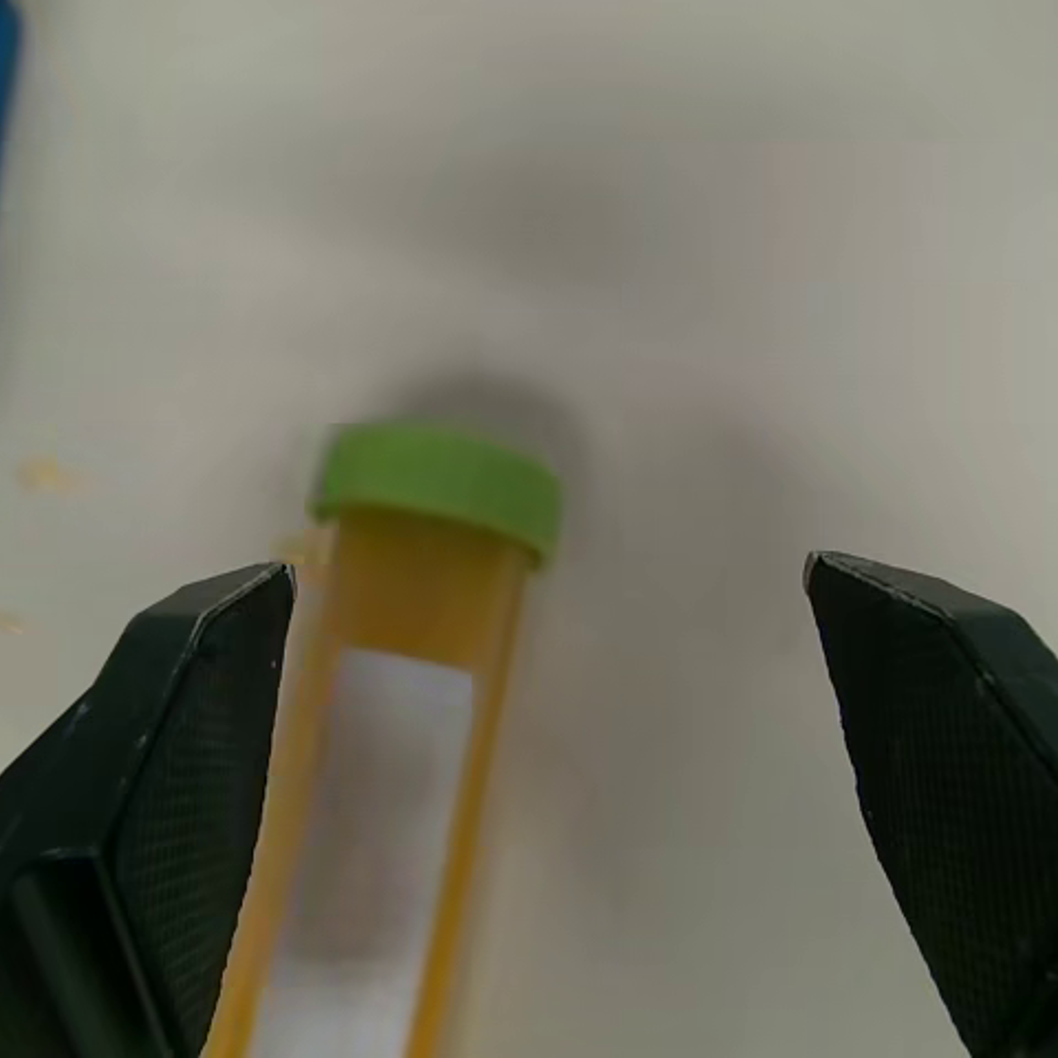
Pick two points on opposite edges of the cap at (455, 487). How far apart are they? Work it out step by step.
Physical size ≈ 3.5 cm
Opposite edges: (324, 461), (560, 508)
Size in the image = √((560 - 324)² + (508 - 461)²) = 241 px
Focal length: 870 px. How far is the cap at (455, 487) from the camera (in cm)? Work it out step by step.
Distance from the camera = focal length × physical size / size in the image = 870 × 3.5 / 241 = 12.6 cm
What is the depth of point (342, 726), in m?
0.118
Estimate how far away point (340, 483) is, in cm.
12.4
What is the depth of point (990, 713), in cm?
6.7
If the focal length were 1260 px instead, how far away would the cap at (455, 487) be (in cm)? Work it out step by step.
Distance from the camera = focal length × physical size / size in the image = 1260 × 3.5 / 241 = 18.3 cm
